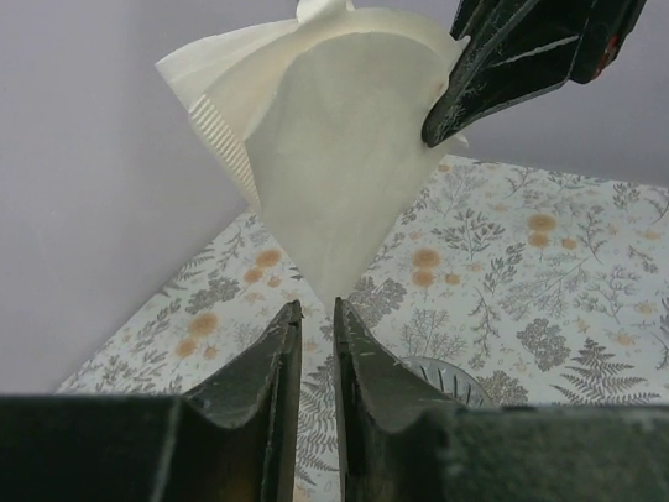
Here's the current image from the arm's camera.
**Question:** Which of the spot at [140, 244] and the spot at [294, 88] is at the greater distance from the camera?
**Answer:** the spot at [140, 244]

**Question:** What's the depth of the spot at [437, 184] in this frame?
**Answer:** 82.9cm

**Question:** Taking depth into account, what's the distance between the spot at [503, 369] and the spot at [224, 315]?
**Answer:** 36.9cm

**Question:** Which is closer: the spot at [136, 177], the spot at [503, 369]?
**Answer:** the spot at [503, 369]

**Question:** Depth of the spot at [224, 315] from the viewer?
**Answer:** 67.4cm

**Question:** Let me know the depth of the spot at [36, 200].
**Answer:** 55.4cm

